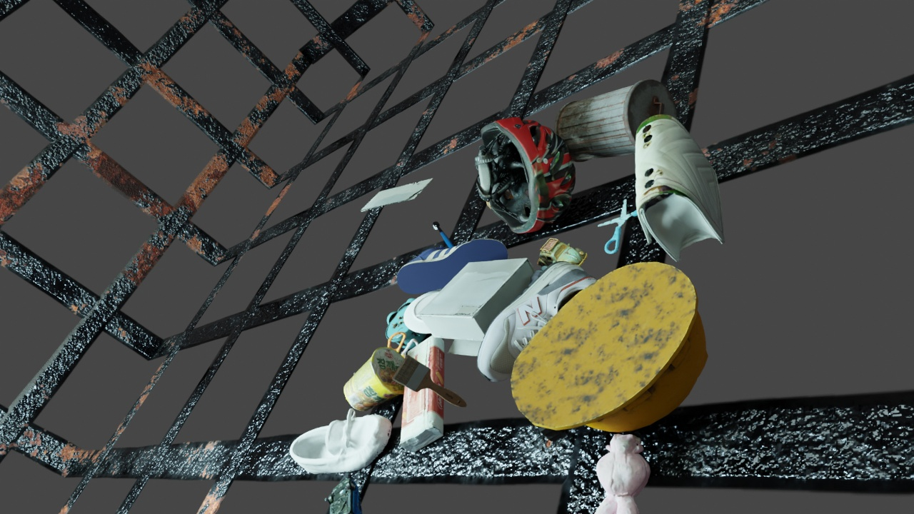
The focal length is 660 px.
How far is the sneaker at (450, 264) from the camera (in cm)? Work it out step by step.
Edge pixels: (399, 288), (501, 242)
Physical span parallel to the image plane ≈ 23.1 cm
Span in the image = √((501 - 399)² + (288 - 242)²) = 112 px
Depth = focal length · physical span / span in the image = 660 · 23.1 / 112 = 136.1 cm
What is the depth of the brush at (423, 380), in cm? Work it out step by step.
Edge pixels: (398, 368), (466, 405)
Physical span parallel to the image plane ≈ 12.5 cm
Span in the image = √((466 - 398)² + (405 - 368)²) = 77 px
Depth = focal length · physical span / span in the image = 660 · 12.5 / 77 = 107.1 cm
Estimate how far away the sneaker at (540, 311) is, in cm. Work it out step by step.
Edge pixels: (576, 265), (480, 372)
Physical span parallel to the image plane ≈ 22.2 cm
Span in the image = √((576 - 480)² + (372 - 265)²) = 144 px
Depth = focal length · physical span / span in the image = 660 · 22.2 / 144 = 101.8 cm
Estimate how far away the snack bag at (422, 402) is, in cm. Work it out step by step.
Edge pixels: (430, 336), (419, 449)
Physical span parallel to the image plane ≈ 20.1 cm
Span in the image = √((430 - 419)² + (449 - 336)²) = 114 px
Depth = focal length · physical span / span in the image = 660 · 20.1 / 114 = 116.4 cm
